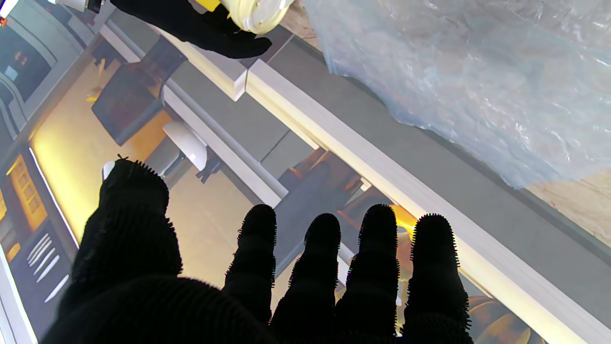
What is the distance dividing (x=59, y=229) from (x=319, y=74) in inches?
26.54

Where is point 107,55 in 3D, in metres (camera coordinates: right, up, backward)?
(-0.502, 0.328, -0.678)

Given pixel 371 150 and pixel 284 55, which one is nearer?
pixel 371 150

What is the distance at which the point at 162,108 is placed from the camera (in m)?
0.584

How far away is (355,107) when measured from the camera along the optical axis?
46.8cm

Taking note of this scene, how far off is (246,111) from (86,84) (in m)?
0.493

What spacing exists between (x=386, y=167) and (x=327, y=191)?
0.341 feet

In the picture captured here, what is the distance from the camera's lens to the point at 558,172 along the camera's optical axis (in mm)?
266

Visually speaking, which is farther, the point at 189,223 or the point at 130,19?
the point at 130,19

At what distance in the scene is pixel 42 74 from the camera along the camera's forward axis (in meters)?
0.742

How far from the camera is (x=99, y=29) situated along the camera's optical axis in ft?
2.339

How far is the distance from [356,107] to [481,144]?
0.203 meters

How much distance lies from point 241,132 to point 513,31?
0.426 meters

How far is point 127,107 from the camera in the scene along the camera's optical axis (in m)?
0.616

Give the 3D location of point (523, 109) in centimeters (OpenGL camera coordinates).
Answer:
(20.7, 6.6, -23.8)

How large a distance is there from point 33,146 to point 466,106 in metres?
0.980

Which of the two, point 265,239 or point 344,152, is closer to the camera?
point 265,239

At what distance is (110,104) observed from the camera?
63.5 centimetres

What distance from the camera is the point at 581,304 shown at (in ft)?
1.096

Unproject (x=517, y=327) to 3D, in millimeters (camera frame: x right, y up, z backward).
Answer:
(292, -196, -342)

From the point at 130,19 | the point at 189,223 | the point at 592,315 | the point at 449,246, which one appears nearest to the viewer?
the point at 449,246

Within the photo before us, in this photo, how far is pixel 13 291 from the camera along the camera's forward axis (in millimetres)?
590

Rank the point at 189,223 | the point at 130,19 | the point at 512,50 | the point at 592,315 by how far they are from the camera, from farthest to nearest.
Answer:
the point at 130,19 → the point at 189,223 → the point at 592,315 → the point at 512,50
